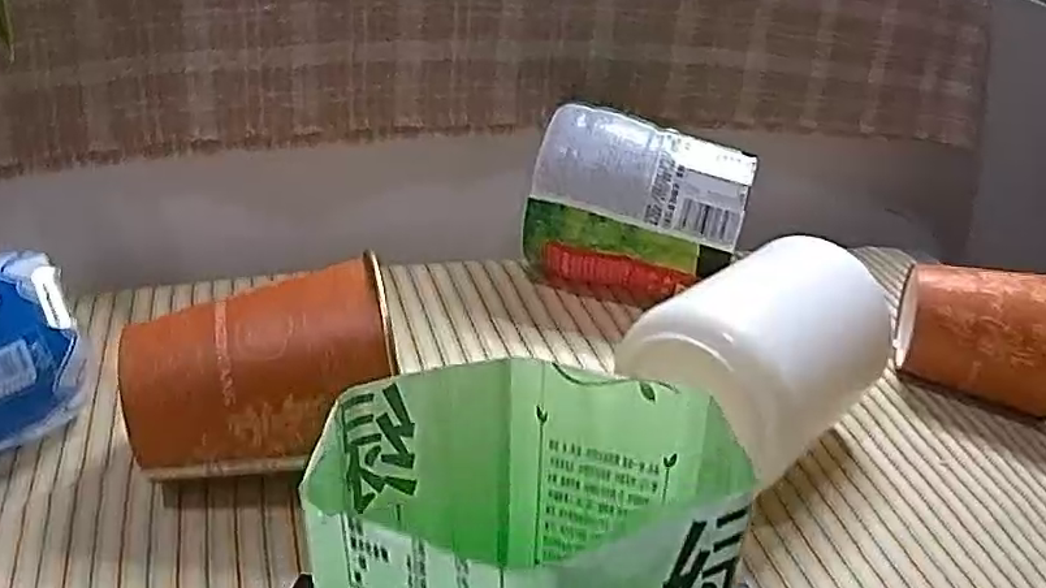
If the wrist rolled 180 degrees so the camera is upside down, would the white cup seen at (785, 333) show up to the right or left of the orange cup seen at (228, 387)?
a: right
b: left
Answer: b: left
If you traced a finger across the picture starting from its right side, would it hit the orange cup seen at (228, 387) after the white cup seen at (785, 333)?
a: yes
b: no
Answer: a: yes
